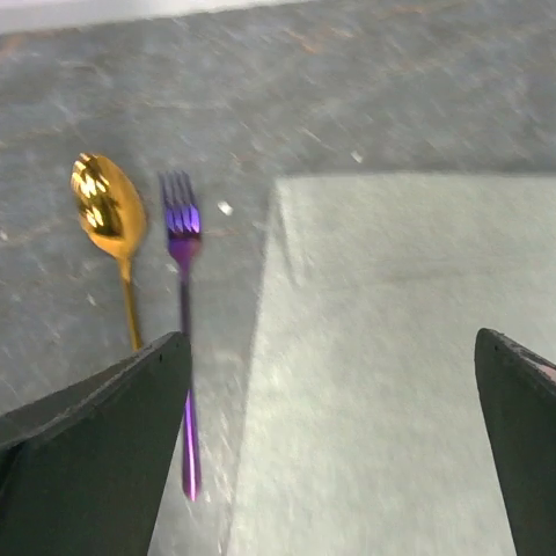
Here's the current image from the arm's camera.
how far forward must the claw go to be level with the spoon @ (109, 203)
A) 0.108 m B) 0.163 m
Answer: B
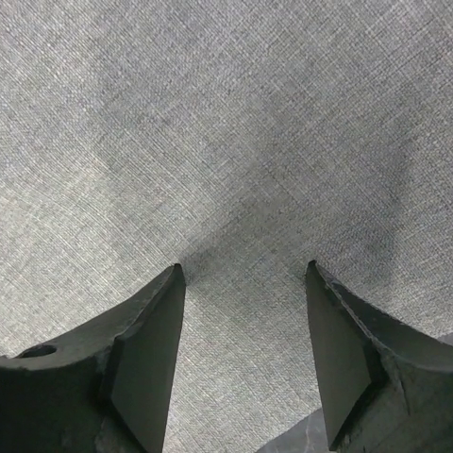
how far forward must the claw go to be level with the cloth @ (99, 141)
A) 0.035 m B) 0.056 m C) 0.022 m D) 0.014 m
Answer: A
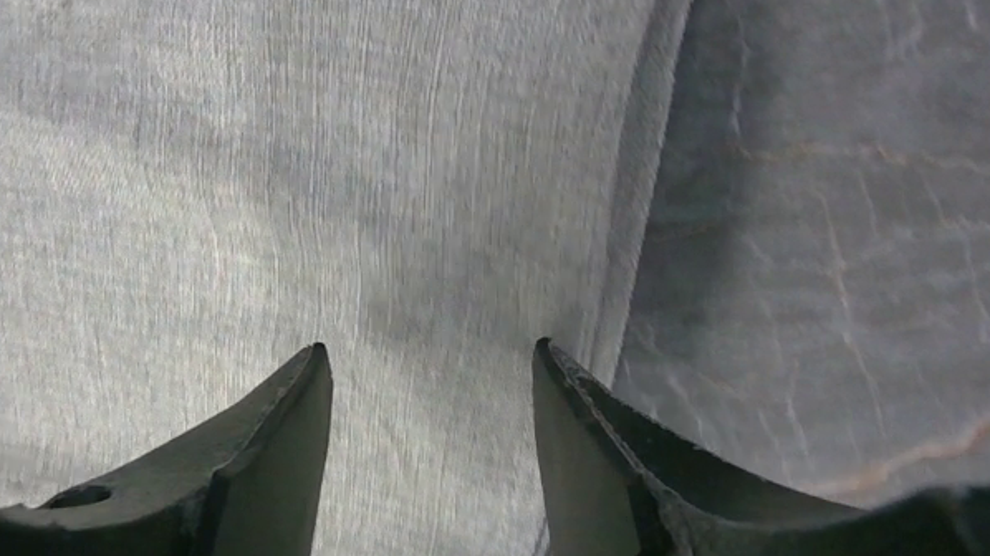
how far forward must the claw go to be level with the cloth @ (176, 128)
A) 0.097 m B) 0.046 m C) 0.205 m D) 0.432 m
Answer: B
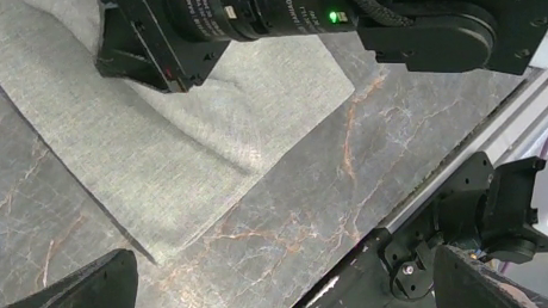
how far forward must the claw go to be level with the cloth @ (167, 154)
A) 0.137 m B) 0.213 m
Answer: B
